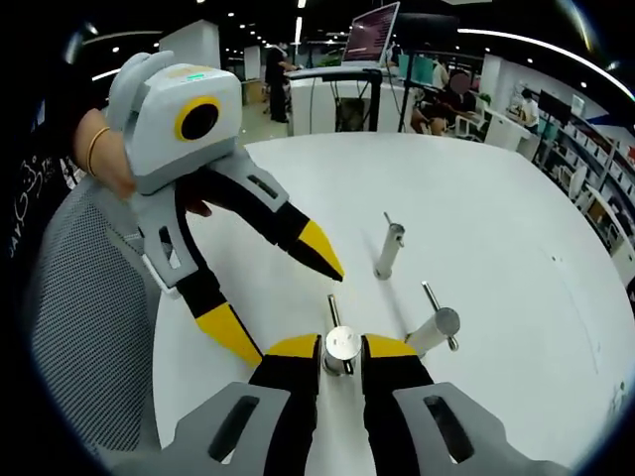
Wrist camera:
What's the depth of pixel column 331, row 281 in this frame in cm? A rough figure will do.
It's 20 cm away.

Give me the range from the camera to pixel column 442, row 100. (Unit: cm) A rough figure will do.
Close to 168 cm.

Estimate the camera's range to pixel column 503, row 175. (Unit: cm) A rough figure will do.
About 40 cm.

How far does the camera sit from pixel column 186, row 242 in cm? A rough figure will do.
The camera is 10 cm from pixel column 186, row 242.

